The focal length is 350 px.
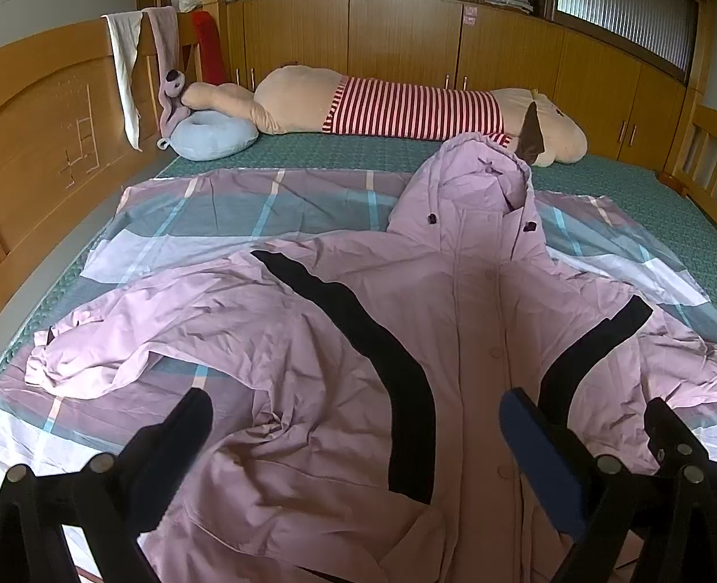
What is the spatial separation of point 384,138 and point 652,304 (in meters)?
0.860

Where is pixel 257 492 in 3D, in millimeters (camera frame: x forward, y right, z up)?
(240, -80, -160)

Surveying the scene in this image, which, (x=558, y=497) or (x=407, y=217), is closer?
(x=558, y=497)

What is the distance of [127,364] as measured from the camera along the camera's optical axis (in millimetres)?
327

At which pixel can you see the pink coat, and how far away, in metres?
[330, 373], 0.371 metres

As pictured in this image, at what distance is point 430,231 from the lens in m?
0.542

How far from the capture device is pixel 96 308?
1.342ft

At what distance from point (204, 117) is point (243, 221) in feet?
1.597

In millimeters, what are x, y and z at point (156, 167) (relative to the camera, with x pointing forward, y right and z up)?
(833, -570, 352)

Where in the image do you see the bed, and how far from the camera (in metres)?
[610, 183], 0.915 metres

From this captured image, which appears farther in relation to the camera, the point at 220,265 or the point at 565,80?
the point at 565,80

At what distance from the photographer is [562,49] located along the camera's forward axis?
3.027 ft

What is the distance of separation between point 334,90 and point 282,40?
0.374m

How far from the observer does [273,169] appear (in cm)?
80.8

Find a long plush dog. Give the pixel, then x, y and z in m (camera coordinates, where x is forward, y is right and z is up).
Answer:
(411, 103), at (0.962, 0.163, 0.574)

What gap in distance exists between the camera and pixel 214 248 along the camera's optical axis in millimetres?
574

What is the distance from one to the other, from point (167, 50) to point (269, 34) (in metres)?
0.455

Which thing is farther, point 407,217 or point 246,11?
point 246,11

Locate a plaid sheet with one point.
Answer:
(217, 207)

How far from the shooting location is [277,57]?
107.5 centimetres

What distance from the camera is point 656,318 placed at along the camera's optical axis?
0.431 m
